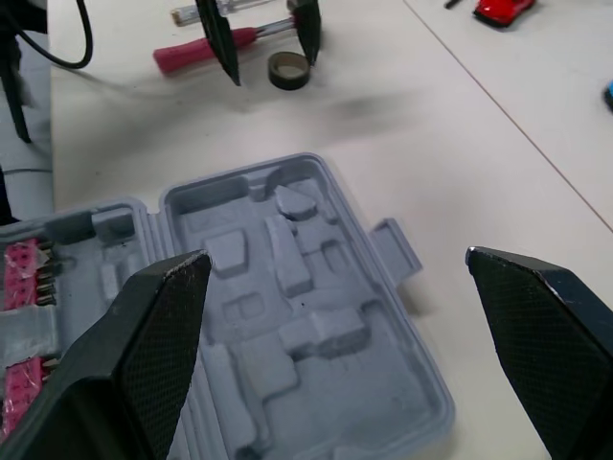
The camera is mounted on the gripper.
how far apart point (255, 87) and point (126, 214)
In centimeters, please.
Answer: They're about 17.7 centimeters apart.
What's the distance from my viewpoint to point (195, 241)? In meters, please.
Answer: Its depth is about 0.250 meters.
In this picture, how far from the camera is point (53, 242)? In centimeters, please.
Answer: About 24.5 centimeters.
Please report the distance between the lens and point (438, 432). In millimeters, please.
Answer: About 184 millimeters.
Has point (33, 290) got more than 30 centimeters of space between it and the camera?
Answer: no
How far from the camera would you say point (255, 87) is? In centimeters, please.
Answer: The depth is 35.0 centimeters.
